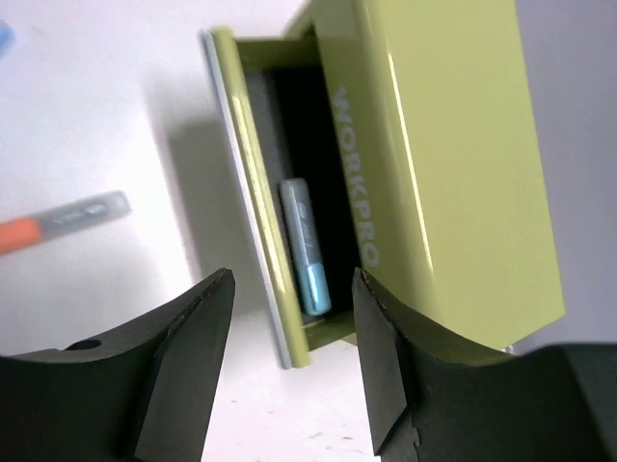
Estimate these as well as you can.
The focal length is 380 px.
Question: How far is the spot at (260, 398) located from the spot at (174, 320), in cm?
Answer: 34.4

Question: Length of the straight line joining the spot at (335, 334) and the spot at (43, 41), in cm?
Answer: 35.5

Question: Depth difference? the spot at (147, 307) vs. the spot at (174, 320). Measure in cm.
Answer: 26.3

